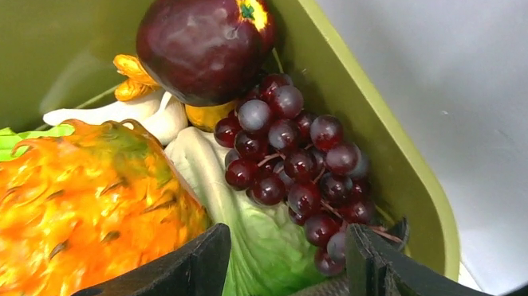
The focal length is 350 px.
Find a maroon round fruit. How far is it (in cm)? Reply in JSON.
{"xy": [205, 36], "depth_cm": 18.6}
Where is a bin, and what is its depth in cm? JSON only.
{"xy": [45, 40], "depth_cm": 21.2}
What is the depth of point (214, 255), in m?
0.123
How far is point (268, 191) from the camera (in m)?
0.209
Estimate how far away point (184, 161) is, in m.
0.239
